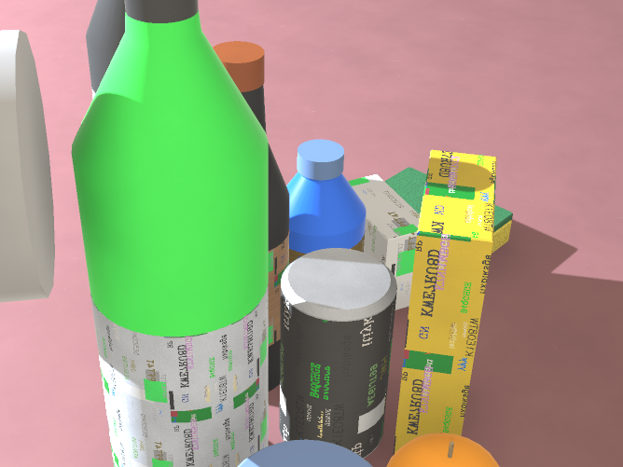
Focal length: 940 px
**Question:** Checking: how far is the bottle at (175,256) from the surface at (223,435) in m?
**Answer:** 0.117 m.

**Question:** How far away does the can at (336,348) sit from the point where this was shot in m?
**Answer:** 0.518 m.

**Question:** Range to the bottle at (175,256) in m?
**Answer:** 0.411 m.

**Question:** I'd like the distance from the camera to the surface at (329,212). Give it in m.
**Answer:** 0.602 m.

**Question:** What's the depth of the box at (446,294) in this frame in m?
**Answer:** 0.495 m.

